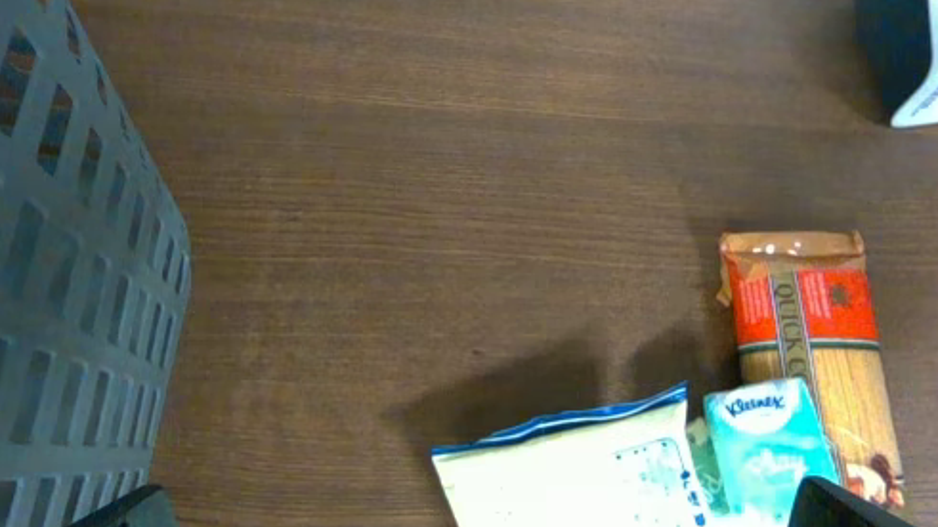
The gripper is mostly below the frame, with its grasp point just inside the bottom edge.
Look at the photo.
the grey slotted basket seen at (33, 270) distance along gripper axis ... 10 centimeters.
L/R of the grey slotted basket w.r.t. gripper ... Left.
